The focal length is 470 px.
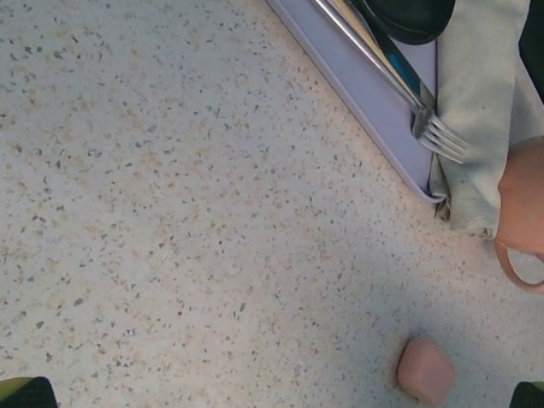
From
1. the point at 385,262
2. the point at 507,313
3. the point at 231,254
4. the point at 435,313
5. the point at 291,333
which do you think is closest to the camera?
the point at 231,254

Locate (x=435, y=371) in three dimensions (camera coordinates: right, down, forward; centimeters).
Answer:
(13.1, 13.4, 36.7)

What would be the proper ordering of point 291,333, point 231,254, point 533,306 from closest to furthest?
1. point 231,254
2. point 291,333
3. point 533,306

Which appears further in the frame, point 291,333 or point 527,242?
point 527,242

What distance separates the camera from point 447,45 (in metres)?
0.402

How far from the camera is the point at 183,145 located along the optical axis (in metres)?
0.255

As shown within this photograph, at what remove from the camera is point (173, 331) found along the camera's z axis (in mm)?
246

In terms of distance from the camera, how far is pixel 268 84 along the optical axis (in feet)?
0.967

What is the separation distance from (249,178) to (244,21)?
0.094m

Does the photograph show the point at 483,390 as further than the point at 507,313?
No

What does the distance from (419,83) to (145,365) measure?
301 mm

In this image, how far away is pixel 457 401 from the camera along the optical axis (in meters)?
0.426

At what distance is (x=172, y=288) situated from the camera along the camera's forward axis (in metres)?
0.247

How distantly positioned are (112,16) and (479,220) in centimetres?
29.8

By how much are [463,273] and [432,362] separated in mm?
108

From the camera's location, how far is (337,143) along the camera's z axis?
33.2 cm

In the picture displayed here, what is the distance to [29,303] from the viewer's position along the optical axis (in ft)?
0.666

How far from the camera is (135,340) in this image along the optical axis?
23.3cm

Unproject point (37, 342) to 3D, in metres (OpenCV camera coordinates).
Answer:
(-0.104, 0.062, 0.204)

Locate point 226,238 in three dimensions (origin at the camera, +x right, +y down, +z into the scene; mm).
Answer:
(-26, 20, 270)

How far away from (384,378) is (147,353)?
0.669 feet

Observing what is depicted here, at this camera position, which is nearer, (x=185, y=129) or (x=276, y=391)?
(x=185, y=129)

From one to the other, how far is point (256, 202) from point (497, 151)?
0.244m
